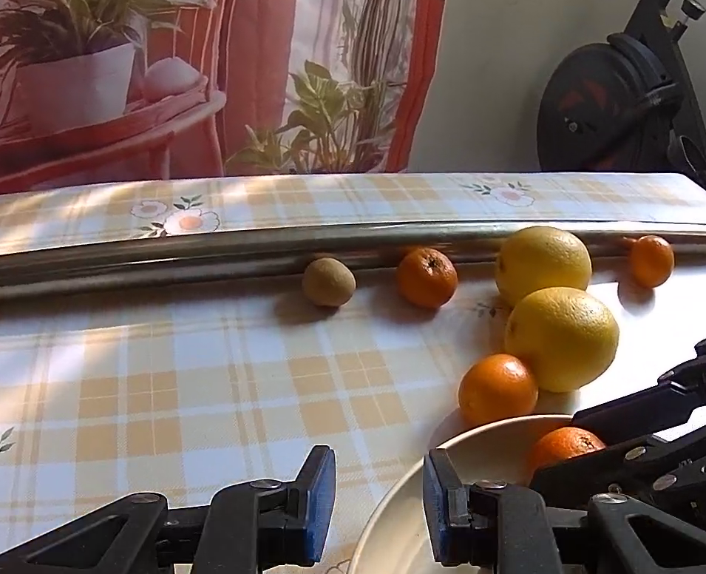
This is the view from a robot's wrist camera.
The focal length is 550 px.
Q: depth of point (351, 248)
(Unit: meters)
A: 0.321 m
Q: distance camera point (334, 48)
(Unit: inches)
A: 31.3 in
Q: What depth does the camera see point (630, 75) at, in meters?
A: 1.082 m
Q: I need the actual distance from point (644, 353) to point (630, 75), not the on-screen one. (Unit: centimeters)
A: 103.8 cm
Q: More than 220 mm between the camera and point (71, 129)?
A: yes
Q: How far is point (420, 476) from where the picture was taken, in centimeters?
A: 19.5 cm
